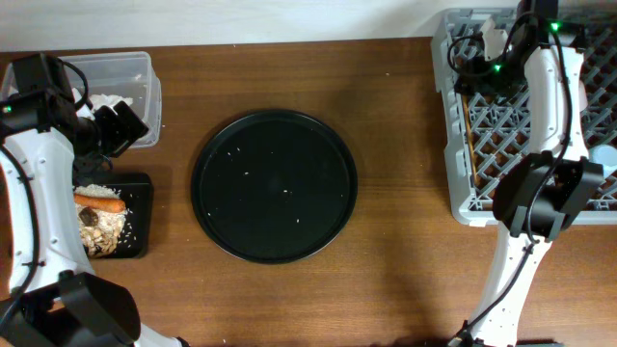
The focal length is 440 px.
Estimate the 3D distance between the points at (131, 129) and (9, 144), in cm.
22.5
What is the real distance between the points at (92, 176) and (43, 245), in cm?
30.0
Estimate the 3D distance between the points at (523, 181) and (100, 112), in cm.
61.5
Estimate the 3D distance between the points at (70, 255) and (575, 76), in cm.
65.9
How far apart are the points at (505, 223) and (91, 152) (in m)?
0.60
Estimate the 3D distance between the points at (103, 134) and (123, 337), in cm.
31.9
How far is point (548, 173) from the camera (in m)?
0.55
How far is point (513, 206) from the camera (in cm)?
59.1
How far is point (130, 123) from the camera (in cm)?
69.4
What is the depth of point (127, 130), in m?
0.67
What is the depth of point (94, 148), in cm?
63.4
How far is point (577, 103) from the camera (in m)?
0.59
